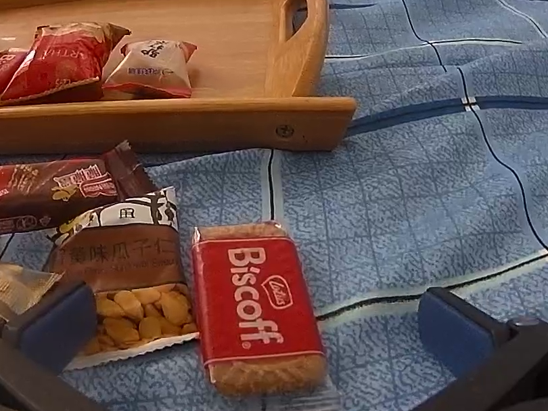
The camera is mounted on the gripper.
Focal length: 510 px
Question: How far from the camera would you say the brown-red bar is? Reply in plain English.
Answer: From the viewpoint of this photo, the brown-red bar is 0.178 meters away.

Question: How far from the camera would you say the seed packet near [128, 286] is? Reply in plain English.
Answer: From the viewpoint of this photo, the seed packet near [128, 286] is 0.158 meters away.

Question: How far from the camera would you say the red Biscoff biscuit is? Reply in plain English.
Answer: From the viewpoint of this photo, the red Biscoff biscuit is 0.145 meters away.

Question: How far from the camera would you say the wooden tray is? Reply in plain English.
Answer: From the viewpoint of this photo, the wooden tray is 0.339 meters away.

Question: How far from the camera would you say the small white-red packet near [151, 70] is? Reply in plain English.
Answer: From the viewpoint of this photo, the small white-red packet near [151, 70] is 0.253 meters away.

